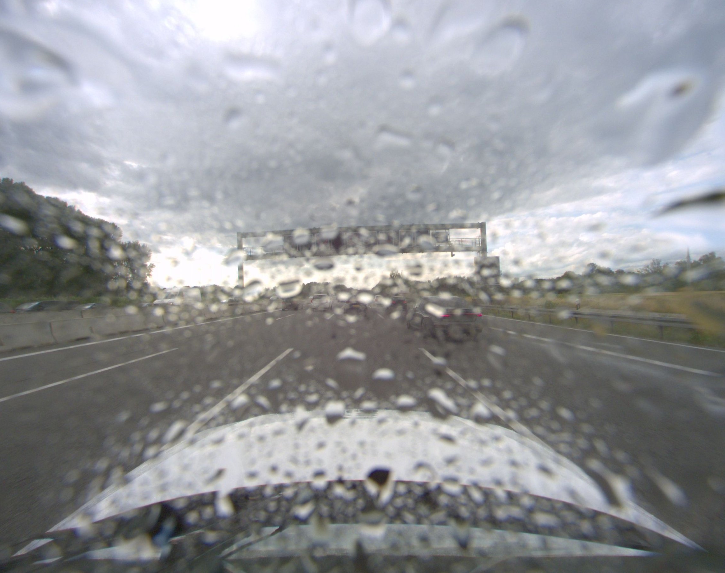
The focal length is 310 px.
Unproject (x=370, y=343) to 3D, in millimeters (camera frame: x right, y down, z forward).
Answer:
(232, 1814, 9937)

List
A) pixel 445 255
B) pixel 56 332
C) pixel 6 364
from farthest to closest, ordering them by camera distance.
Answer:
pixel 445 255
pixel 56 332
pixel 6 364

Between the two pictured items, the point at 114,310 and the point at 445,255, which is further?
the point at 445,255

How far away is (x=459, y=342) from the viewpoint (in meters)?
9.38

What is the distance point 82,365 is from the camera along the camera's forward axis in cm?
699

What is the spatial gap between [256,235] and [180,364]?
93.2 feet

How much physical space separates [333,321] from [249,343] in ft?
30.3

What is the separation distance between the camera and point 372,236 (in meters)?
33.8

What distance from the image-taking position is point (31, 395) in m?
4.76

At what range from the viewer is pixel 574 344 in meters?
9.69

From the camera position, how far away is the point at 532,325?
626 inches

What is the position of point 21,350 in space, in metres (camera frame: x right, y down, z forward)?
(-10.44, 1.90, 8.92)

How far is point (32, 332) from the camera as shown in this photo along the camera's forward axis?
30.9 ft

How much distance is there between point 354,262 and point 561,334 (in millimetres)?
23598

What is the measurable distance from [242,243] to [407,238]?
59.8 ft

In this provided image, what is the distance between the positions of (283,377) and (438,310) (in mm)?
5390

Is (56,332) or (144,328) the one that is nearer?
(56,332)

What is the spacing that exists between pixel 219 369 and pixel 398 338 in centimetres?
632

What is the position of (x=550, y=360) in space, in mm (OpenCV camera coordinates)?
(4360, 1695, 7372)

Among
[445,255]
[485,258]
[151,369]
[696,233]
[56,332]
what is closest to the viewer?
[151,369]

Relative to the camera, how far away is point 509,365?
681 centimetres

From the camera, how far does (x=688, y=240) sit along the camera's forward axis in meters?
14.0

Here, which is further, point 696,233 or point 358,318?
point 358,318
